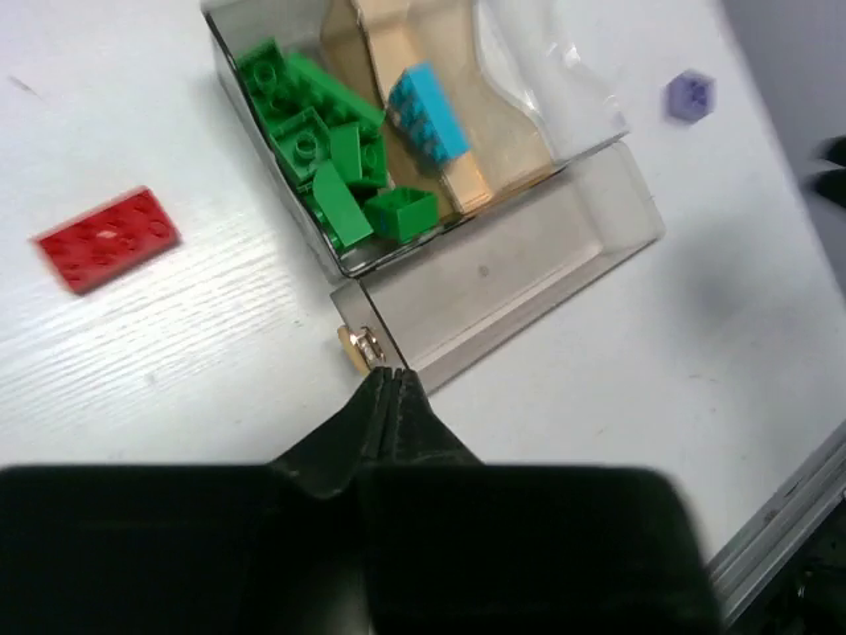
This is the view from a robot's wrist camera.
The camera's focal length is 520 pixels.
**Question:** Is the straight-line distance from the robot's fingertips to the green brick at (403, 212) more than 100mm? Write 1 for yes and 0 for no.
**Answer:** 1

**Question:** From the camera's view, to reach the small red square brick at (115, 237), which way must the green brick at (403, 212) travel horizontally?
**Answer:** left

